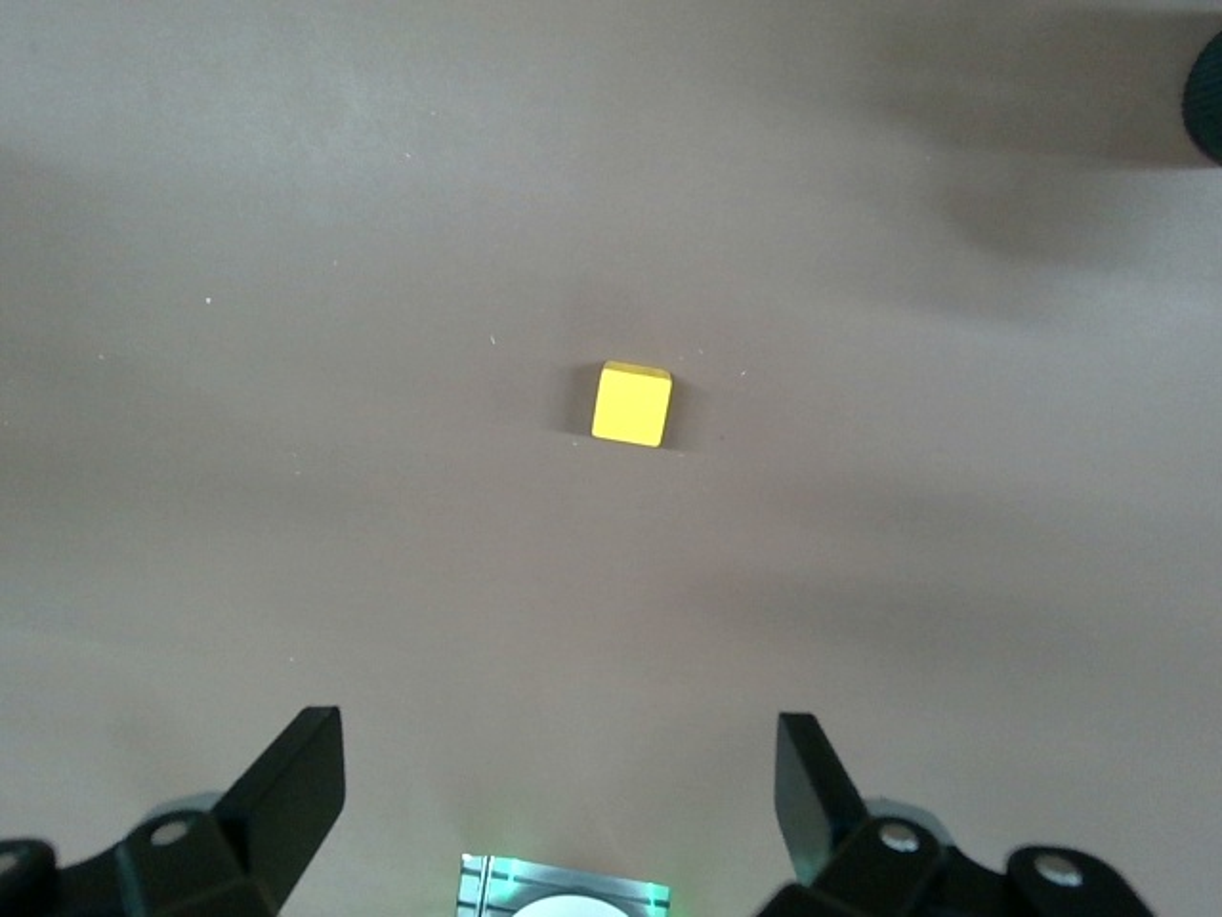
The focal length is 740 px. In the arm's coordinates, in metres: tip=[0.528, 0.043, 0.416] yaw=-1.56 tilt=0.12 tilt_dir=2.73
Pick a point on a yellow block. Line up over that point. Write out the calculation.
Yellow block: at (634, 392)
Where the gripper would land: (621, 429)
Gap right in the image ≈ 0.009 m
Gap up in the image ≈ 0.026 m
Image right, in the arm's axes = (cos(yaw), sin(yaw)) = (cos(-1.56), sin(-1.56)) = (0.011, -1.000)
Image up, in the arm's axes = (-sin(yaw), cos(yaw)) = (1.000, 0.011)
Move = gap right × image right + gap up × image up = 0.009 × (0.011, -1.000) + 0.026 × (1.000, 0.011) = (0.026, -0.009) m
Goal = tip + move = (0.528, 0.043) + (0.026, -0.009) = (0.554, 0.034) m
Length of the move = √(0.026² + (-0.009)²) = 0.028 m
Lined up already (within 0.02 m)? 0.028 ≥ 0.02, so no
